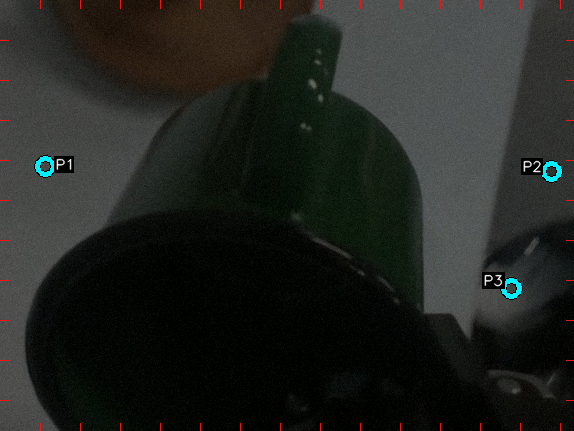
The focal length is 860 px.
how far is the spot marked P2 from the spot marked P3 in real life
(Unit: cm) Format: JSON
{"value_cm": 26.6}
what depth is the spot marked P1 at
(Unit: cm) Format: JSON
{"value_cm": 43.6}
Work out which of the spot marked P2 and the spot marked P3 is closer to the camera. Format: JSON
{"value": "spot marked P3"}
